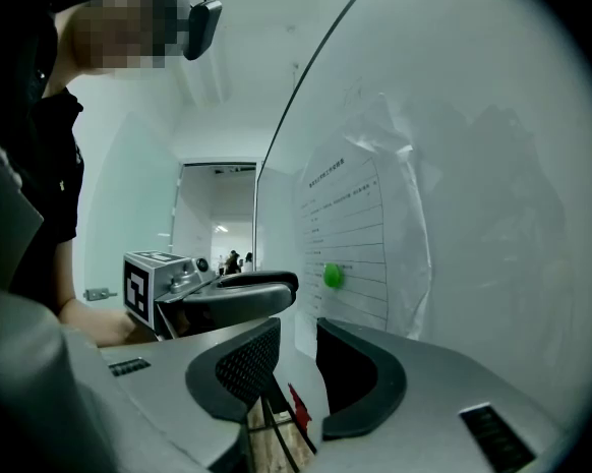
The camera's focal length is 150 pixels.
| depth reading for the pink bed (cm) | no pink bed in this image |
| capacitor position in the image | not in the image |
